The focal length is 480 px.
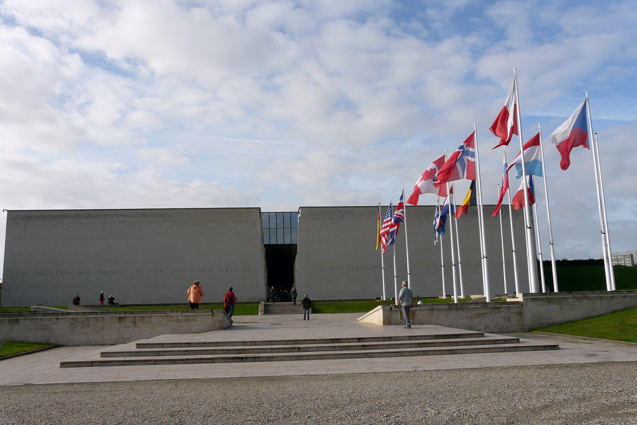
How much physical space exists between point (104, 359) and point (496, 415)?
8859 millimetres

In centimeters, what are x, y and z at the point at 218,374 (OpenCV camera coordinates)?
(-197, 317, 948)

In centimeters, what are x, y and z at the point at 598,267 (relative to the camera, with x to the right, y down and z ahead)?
(2854, 565, 4931)

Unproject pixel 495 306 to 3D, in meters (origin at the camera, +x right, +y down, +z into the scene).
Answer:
(6.41, 3.38, 17.48)

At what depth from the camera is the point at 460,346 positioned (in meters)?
12.0

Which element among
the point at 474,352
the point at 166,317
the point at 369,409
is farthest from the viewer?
the point at 166,317

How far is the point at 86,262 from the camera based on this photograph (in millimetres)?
38625

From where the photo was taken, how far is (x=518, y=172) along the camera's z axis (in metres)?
20.0

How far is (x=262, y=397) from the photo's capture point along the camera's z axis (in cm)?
717

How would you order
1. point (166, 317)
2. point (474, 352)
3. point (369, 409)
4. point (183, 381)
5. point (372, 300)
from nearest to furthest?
point (369, 409)
point (183, 381)
point (474, 352)
point (166, 317)
point (372, 300)

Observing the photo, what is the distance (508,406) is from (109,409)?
5353 mm

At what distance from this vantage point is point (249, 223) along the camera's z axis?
40.4m

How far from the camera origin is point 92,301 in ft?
124

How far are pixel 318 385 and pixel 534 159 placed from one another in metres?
15.3

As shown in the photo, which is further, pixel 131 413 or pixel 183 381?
pixel 183 381

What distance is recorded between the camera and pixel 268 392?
755cm

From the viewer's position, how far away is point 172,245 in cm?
3934

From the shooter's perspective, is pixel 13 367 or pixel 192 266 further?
pixel 192 266

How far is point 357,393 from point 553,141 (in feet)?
46.5

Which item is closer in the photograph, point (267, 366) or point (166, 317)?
point (267, 366)

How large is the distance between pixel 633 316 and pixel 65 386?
16182 millimetres

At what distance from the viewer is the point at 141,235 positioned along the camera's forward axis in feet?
129

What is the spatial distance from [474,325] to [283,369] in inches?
385
